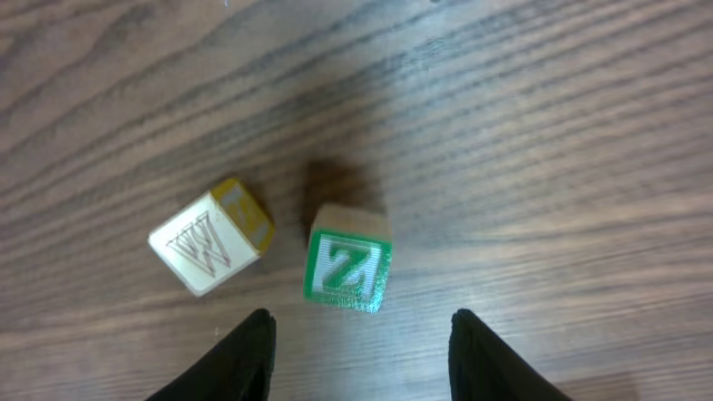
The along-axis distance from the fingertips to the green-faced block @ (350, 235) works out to 0.040 metres.
